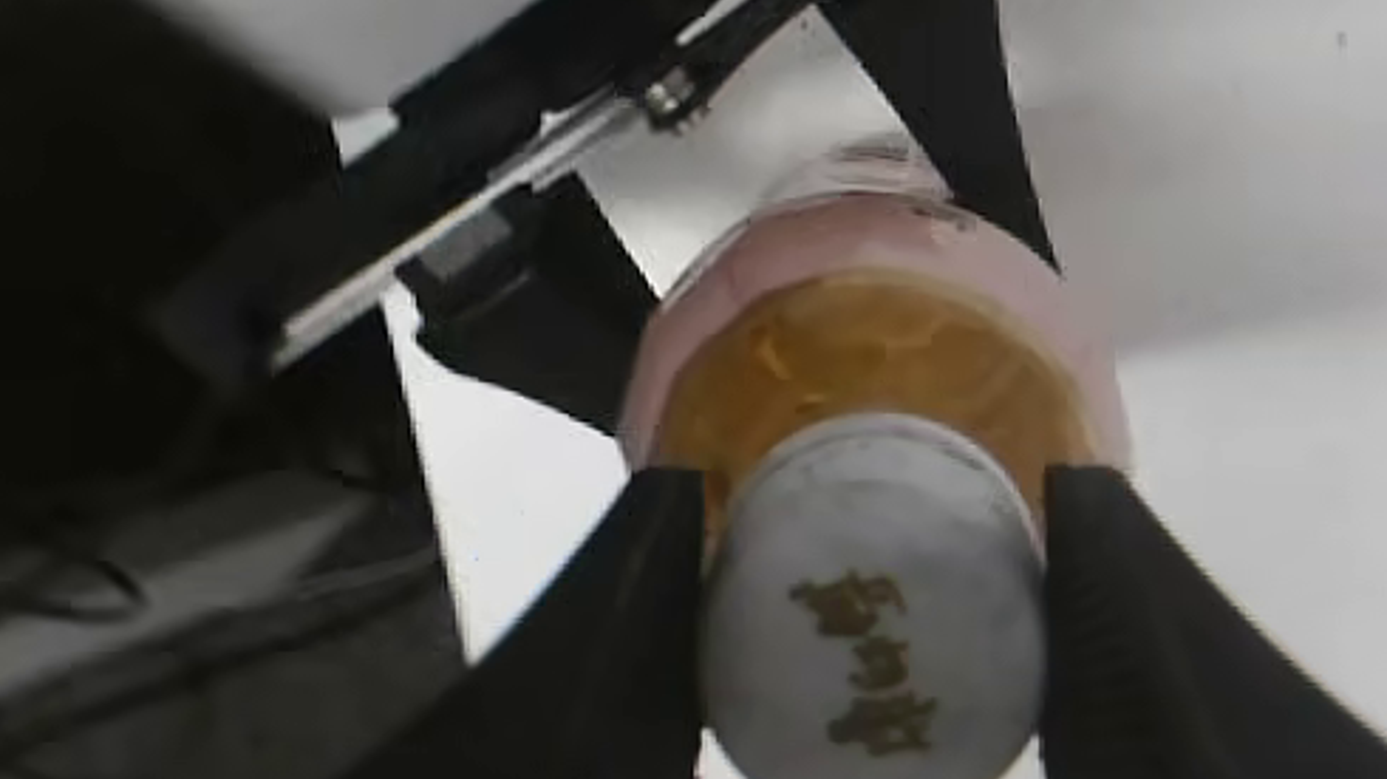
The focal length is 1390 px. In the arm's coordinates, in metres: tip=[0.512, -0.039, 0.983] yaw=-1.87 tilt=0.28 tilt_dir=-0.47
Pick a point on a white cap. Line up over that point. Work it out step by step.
White cap: at (873, 627)
Spot straight below the gripper: (879, 573)
Offset right in the picture ≈ -0.001 m
Offset up in the picture ≈ 0.000 m
Picture right, in the arm's axes = (cos(yaw), sin(yaw)) = (cos(-1.87), sin(-1.87)) = (-0.295, -0.956)
Picture up, in the arm's axes = (-sin(yaw), cos(yaw)) = (0.956, -0.295)
Move = offset right · picture right + offset up · picture up = -0.001 · (-0.295, -0.956) + 0.000 · (0.956, -0.295) = (0.000, 0.001) m
New position = tip + move = (0.512, -0.039) + (0.000, 0.001) = (0.512, -0.038) m
Distance to move = √(0.000² + 0.001²) = 0.001 m
Lined up before moving (within 0.02 m)? 0.001 < 0.02, so yes
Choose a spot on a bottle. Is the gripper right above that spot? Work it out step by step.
Bottle: at (861, 349)
Spot straight below the gripper: (879, 573)
Offset right in the picture ≈ 0.000 m
Offset up in the picture ≈ 0.014 m
Picture right, in the arm's axes = (cos(yaw), sin(yaw)) = (cos(-1.87), sin(-1.87)) = (-0.295, -0.956)
Picture up, in the arm's axes = (-sin(yaw), cos(yaw)) = (0.956, -0.295)
Move = offset right · picture right + offset up · picture up = 0.000 · (-0.295, -0.956) + 0.014 · (0.956, -0.295) = (0.013, -0.004) m
New position = tip + move = (0.512, -0.039) + (0.013, -0.004) = (0.525, -0.043) m
Distance to move = √(0.013² + (-0.004)²) = 0.014 m
Lined up (within 0.02 m)? 0.014 < 0.02, so yes
